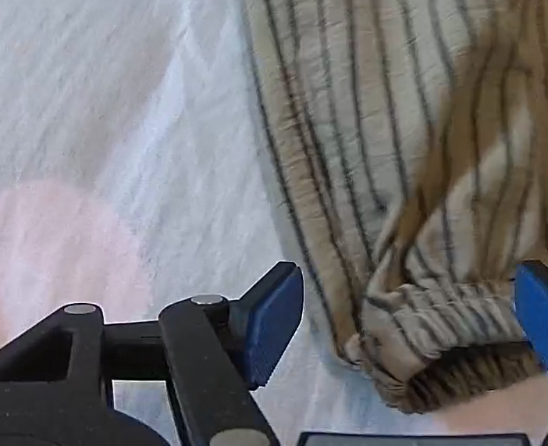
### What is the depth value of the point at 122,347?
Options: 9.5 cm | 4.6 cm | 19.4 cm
9.5 cm

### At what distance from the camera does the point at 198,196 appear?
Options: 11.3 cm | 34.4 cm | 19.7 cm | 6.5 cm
19.7 cm

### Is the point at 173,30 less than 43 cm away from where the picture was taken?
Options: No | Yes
Yes

